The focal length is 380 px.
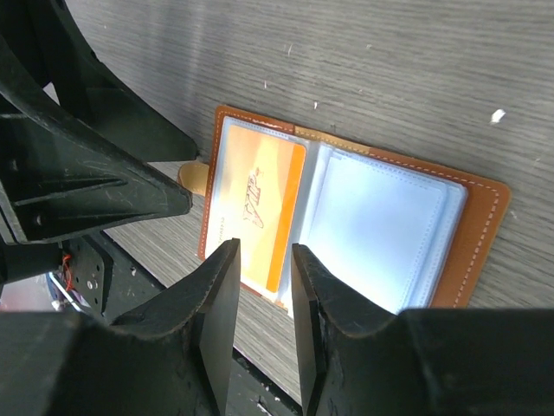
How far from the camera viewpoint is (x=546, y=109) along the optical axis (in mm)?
132

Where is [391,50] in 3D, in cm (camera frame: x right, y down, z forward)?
(4.9, -6.7, 16.1)

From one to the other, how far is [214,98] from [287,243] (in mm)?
102

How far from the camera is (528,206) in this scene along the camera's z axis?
0.140 m

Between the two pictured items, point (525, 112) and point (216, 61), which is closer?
point (525, 112)

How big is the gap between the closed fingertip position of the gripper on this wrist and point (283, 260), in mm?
58

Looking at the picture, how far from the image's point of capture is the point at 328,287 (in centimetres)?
9.7

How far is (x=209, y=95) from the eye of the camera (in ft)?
0.766

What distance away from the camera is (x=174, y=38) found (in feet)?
0.804

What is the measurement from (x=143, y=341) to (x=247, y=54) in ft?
0.641

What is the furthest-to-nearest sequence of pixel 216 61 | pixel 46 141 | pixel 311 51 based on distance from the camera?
pixel 216 61 > pixel 311 51 > pixel 46 141

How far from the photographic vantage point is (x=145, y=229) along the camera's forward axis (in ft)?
1.006

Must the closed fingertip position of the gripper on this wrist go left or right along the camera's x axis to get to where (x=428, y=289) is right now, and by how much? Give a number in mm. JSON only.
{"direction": "right", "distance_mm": 70}

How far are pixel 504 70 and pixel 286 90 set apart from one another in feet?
0.326

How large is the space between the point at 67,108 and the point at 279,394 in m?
0.219

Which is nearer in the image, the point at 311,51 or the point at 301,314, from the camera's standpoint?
the point at 301,314

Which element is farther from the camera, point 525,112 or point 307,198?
point 307,198

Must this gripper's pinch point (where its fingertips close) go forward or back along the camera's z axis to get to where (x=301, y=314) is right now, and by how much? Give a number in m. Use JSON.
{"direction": "back", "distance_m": 0.048}

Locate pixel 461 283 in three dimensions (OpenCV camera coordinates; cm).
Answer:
(7.4, 3.1, 15.2)

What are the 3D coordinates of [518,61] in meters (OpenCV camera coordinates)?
(0.086, -0.053, 0.135)

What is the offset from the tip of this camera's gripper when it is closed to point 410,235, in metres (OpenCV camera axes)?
(0.063, -0.006, 0.010)

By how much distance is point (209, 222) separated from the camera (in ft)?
0.776

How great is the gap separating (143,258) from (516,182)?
0.275 metres

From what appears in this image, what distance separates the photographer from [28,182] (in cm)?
17.0

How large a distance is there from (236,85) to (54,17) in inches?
3.92

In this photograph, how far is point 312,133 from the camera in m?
0.187

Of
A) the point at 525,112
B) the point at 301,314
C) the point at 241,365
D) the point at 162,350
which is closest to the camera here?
the point at 162,350
